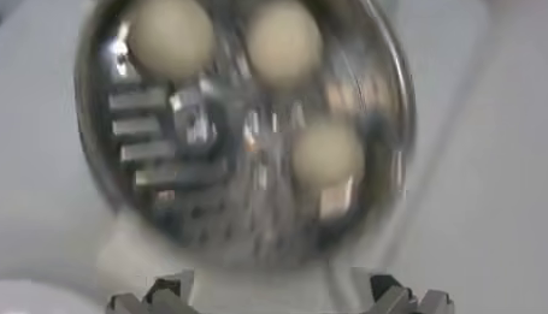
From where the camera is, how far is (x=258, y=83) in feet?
1.312

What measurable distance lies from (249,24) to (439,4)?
473 mm

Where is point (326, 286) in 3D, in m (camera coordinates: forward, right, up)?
(0.553, 0.075, -0.184)

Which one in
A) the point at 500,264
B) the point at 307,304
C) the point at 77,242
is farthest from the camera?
the point at 500,264

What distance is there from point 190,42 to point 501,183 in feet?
1.758

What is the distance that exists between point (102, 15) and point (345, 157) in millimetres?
229

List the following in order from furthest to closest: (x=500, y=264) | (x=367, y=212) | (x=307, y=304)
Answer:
(x=500, y=264) → (x=307, y=304) → (x=367, y=212)

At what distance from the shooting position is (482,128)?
657mm

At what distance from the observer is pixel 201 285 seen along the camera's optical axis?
486 millimetres

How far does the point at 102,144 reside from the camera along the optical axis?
1.092 feet

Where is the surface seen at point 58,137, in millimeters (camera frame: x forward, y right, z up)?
(453, -252, 23)

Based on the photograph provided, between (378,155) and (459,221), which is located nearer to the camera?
(378,155)

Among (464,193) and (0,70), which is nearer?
(0,70)

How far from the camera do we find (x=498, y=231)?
0.609 meters

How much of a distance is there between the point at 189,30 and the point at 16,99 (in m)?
0.255

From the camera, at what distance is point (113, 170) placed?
0.333 metres

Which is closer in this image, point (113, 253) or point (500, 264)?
point (113, 253)

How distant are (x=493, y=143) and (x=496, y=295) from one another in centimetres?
23.4

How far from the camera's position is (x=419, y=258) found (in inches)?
23.19

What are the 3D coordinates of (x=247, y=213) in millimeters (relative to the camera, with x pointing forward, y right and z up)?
(375, -26, -54)

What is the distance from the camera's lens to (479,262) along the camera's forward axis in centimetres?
59.2

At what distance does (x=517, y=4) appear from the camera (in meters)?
0.786

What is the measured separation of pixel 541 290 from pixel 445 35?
445 mm
